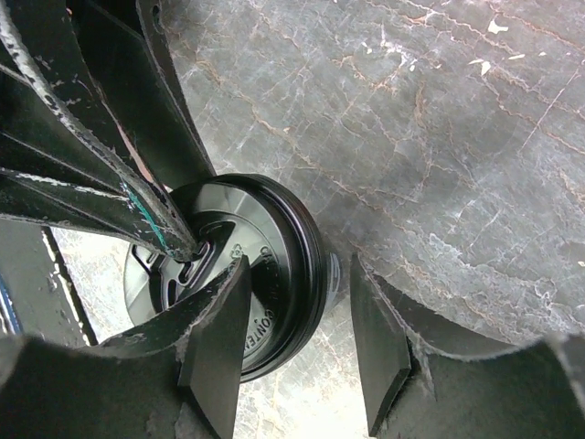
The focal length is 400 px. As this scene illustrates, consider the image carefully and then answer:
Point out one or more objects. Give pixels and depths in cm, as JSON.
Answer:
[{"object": "lid", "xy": [284, 229], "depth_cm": 15.2}]

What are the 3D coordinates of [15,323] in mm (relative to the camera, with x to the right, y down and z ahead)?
(-233, 87, 336)

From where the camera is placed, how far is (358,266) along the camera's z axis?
0.440 feet

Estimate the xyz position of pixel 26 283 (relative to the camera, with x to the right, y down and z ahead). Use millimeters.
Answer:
(-225, 55, 339)

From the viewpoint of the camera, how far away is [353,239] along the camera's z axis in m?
0.245

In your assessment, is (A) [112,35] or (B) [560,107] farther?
(B) [560,107]

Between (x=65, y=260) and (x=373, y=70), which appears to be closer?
(x=373, y=70)

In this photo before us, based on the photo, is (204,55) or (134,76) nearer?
(134,76)

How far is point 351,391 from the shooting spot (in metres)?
0.235

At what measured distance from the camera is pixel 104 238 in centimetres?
31.6

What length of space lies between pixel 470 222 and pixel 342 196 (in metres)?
0.077

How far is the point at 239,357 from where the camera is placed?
4.26 inches

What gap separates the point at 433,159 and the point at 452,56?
6.5 cm

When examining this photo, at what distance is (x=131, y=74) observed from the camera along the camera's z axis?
14.6cm

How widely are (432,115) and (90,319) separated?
29.0 cm

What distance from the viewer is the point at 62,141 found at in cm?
12.9

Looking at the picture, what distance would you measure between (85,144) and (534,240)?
216 millimetres

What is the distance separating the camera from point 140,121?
6.29 inches
